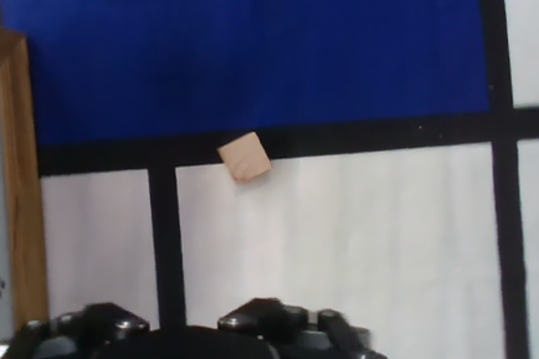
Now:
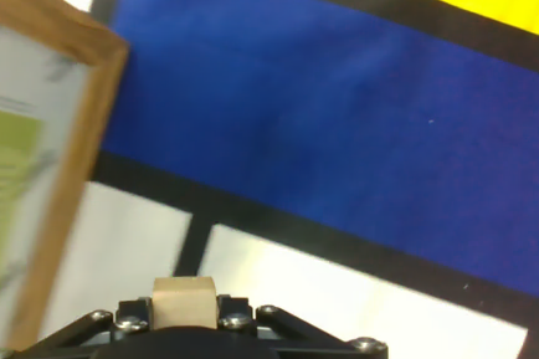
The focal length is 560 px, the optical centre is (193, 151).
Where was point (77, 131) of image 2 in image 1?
[9, 132]
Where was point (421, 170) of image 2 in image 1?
[337, 42]
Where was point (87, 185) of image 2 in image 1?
[42, 182]
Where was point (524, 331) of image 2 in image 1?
[488, 145]
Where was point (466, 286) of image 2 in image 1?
[420, 127]
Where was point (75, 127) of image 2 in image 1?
[5, 129]
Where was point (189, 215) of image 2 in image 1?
[145, 171]
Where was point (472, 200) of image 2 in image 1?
[392, 50]
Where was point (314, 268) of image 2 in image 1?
[280, 170]
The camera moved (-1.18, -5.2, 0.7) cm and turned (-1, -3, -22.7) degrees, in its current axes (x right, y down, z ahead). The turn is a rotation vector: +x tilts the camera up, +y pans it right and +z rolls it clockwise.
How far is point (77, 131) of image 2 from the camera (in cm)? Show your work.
Match in image 1: (9, 132)
Lens distortion: small
Corrected for the turn = (9, 132) rotated by (1, 3, 22.7) degrees = (63, 60)
Parallax in y = 60 − 131 = -71 px
Pixels from centre = 60 − 151 = -91 px
Depth = (focal length × move down − pixels from centre × move ahead) / parallax = (560 × (-5.2) − (-91) × 0.7) / (-71) = (-2912 − (-63.7)) / (-71) = -2848.3 / (-71) = 40.1 cm
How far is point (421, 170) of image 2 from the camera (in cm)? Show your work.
Match in image 1: (337, 42)
Lens distortion: small
Corrected for the turn = (337, 42) rotated by (1, 3, 22.7) degrees = (402, 101)
Parallax in y = 101 − 170 = -69 px
Pixels from centre = 101 − 151 = -50 px
Depth = (focal length × move down − pixels from centre × move ahead) / parallax = (560 × (-5.2) − (-50) × 0.7) / (-69) = (-2912 − (-35)) / (-69) = -2877 / (-69) = 41.7 cm
